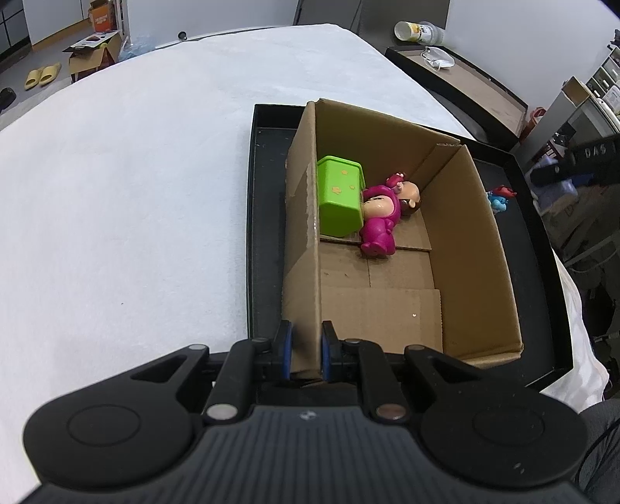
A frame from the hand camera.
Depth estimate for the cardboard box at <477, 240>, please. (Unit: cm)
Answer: Depth: 21.6 cm.
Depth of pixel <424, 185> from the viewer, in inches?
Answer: Roughly 11.3 in.
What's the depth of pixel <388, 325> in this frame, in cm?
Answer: About 23.6 cm.
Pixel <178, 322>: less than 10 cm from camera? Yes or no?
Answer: no
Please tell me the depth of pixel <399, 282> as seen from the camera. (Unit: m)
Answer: It's roughly 0.261 m from the lens.
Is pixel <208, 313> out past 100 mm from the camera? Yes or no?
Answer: yes
